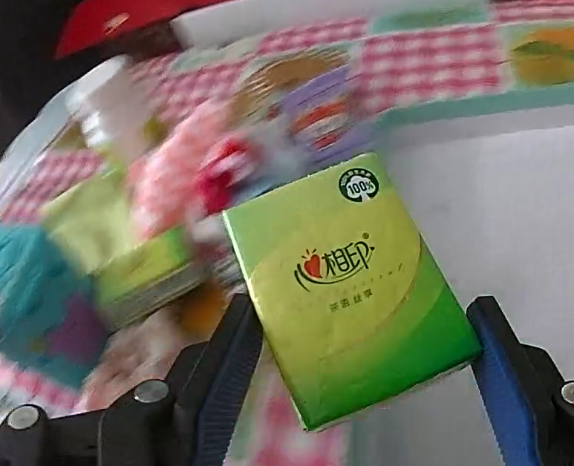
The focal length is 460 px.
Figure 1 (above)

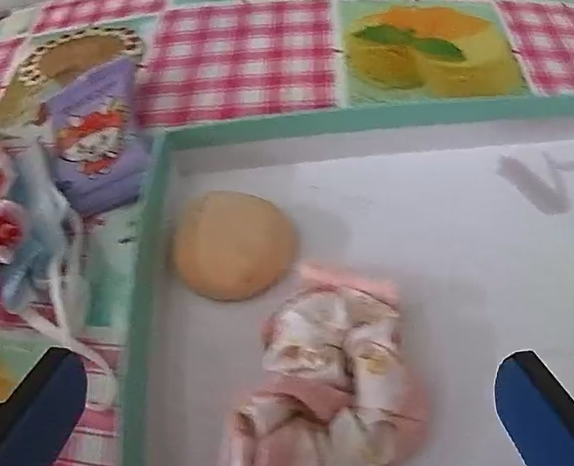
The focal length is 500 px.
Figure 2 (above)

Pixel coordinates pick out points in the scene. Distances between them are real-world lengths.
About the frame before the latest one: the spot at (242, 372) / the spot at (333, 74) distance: 30 cm.
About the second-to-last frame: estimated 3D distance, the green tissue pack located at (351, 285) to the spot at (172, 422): 5 cm.
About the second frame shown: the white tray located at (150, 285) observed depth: 19 cm.
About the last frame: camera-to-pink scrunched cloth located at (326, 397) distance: 15 cm.
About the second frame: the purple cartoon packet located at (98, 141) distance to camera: 24 cm.
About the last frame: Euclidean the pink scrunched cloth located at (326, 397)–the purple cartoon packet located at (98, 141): 17 cm.
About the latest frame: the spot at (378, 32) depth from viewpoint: 30 cm.
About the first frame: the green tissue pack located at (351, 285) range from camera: 10 cm.
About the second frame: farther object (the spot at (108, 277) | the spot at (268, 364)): The spot at (108, 277).
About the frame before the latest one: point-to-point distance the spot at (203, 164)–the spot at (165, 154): 3 cm.
